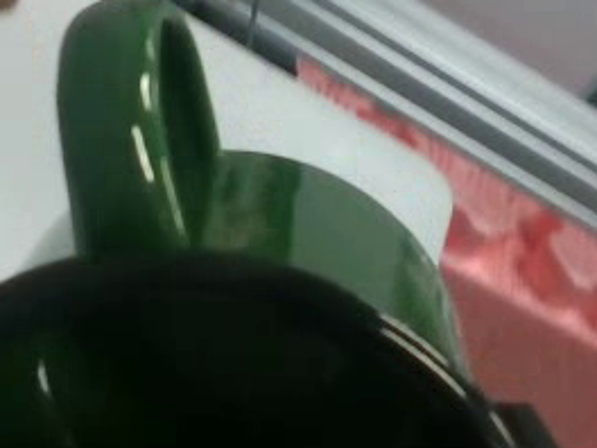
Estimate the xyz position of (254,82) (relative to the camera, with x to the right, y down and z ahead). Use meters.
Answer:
(-0.025, -0.082, 0.785)

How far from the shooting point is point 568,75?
48.87 inches

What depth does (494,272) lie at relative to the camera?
1.23m

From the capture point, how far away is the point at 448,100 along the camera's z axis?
1.02 metres

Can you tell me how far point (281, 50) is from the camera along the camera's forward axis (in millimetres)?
1017

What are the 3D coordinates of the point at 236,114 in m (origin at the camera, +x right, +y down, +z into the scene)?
(-0.035, -0.061, 0.758)

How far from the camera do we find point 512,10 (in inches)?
47.39

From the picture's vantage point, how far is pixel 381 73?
3.326 feet

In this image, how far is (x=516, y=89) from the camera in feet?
3.37

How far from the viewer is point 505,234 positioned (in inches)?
49.26

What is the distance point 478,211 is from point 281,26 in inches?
13.20

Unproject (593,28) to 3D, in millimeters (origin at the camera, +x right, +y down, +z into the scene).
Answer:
(257, -171, 1208)

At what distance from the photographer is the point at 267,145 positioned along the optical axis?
75.2cm
